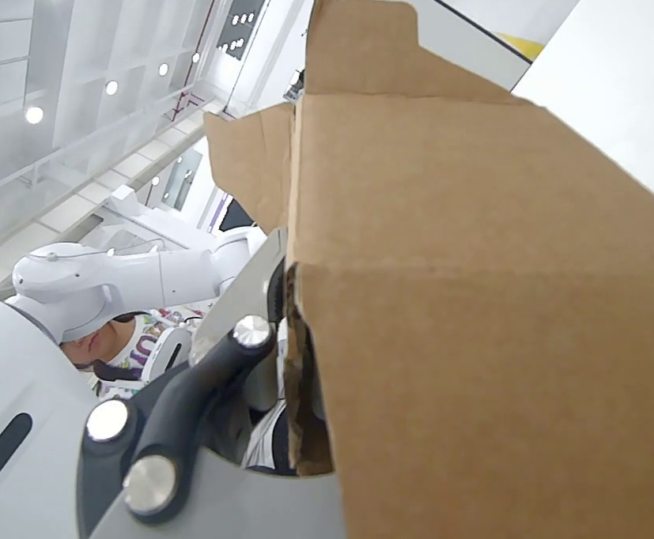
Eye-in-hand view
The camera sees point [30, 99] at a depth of 4.28 m.
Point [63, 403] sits 0.41 m from the camera.
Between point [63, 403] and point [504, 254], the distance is 0.49 m.
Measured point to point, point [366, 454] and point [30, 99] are 6.09 m apart.
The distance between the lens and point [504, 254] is 0.06 m.
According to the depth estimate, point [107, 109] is 5.33 m from the camera.
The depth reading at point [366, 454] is 0.05 m.
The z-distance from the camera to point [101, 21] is 4.37 m.
